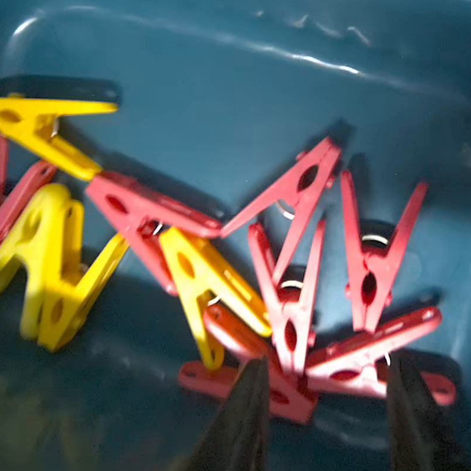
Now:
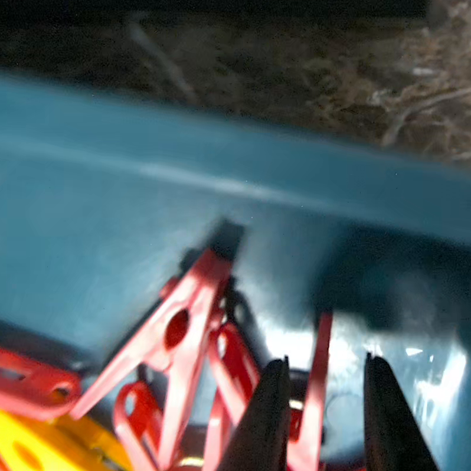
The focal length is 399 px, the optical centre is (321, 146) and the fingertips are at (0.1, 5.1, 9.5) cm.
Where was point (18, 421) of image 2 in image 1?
[184, 236]
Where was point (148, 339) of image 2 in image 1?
[285, 184]
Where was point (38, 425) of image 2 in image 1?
[197, 240]
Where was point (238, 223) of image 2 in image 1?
[349, 124]
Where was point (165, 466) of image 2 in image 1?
[280, 279]
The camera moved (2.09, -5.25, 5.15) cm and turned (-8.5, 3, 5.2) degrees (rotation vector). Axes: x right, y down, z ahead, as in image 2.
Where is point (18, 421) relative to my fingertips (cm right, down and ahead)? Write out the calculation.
Same point in image 1: (184, 236)
Lens distortion: small
With the camera's turn undone = (184, 236) rotated by (8.5, -3, -5.2) degrees = (170, 189)
Disparity in y = 189 − 421 = -232 px
Pixels from centre = 189 − 146 = 43 px
Depth = (focal length × move down − pixels from centre × move ahead) ÷ disparity = (399 × (-5.25) − 43 × 5.15) ÷ (-232) = (-2094.75 − 221.45) ÷ (-232) = -2316.2 ÷ (-232) = 10.0 cm
Right of the camera ≈ -7.6 cm
Down from the camera ≈ 6.4 cm
From the fingertips = (right, down, depth) − fingertips = (-7.6, 6.4, 10.0) − (0.1, 5.1, 9.5) = (-7.7, 1.3, 0.5) cm
Is that point where the fingertips would close? no
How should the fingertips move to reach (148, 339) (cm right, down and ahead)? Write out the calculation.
Same point in image 1: (285, 184)
Lens distortion: small
With the camera's turn undone = (285, 184) rotated by (8.5, -3, -5.2) degrees = (265, 129)
Disparity in y = 129 − 339 = -210 px
Pixels from centre = 129 − 146 = -17 px
Depth = (focal length × move down − pixels from centre × move ahead) ÷ disparity = (399 × (-5.25) − (-17) × 5.15) ÷ (-210) = (-2094.75 − (-87.55)) ÷ (-210) = -2007.2 ÷ (-210) = 9.6 cm
Right of the camera ≈ -4.1 cm
Down from the camera ≈ 4.3 cm
From the fingertips = (right, down, depth) − fingertips = (-4.1, 4.3, 9.6) − (0.1, 5.1, 9.5) = (-4.2, -0.8, 0.1) cm
Is that point where the fingertips would close? maybe
